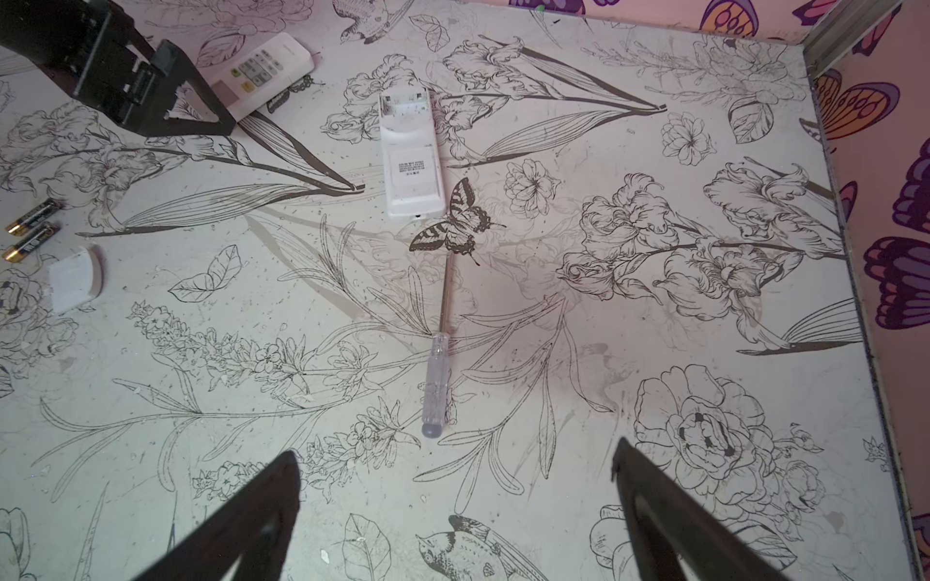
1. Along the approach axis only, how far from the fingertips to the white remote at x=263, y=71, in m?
0.354 metres
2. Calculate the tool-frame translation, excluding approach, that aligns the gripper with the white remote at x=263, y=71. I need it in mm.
205 millimetres left, then 120 millimetres up
